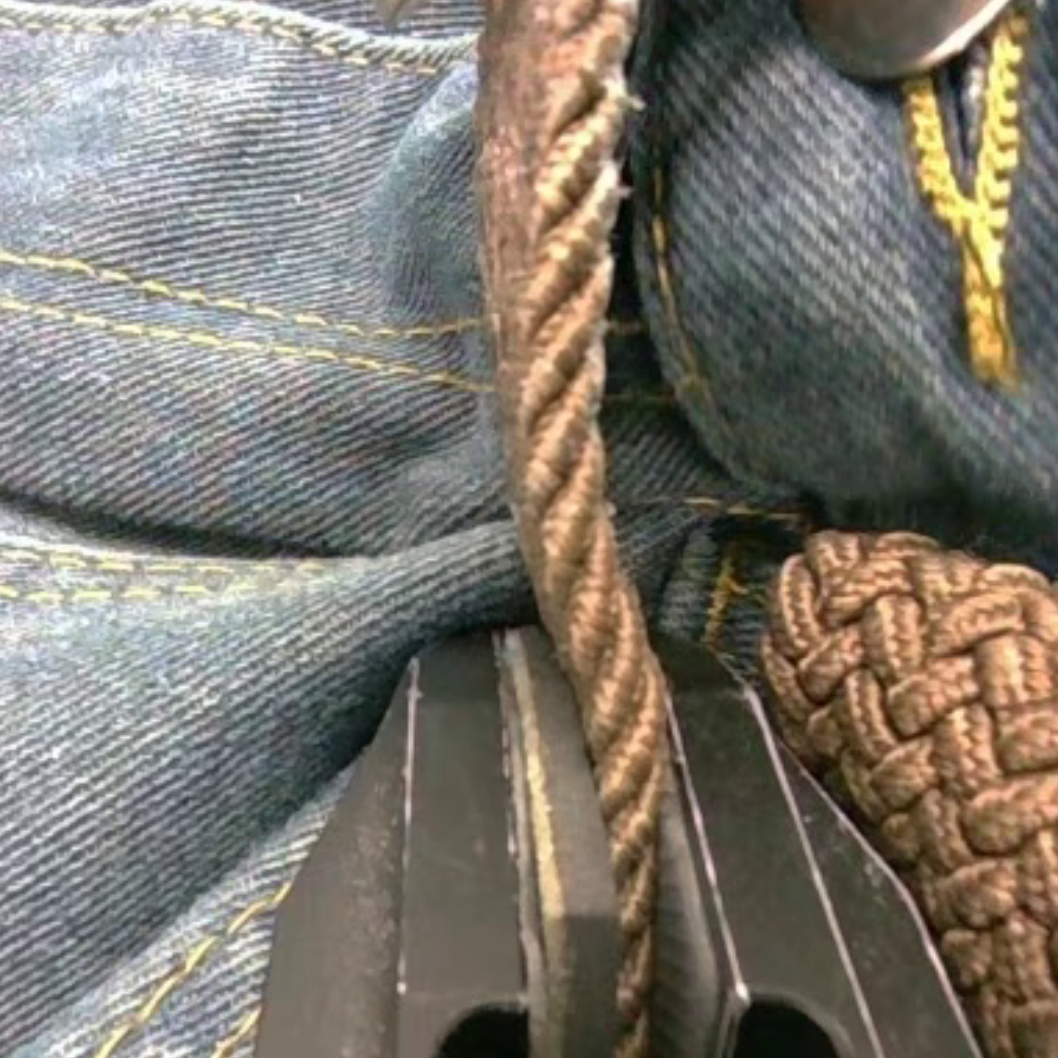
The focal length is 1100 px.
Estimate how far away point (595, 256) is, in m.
0.063
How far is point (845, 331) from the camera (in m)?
0.069
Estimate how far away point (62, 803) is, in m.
0.082
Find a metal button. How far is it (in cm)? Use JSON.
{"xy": [889, 9], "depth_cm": 6.4}
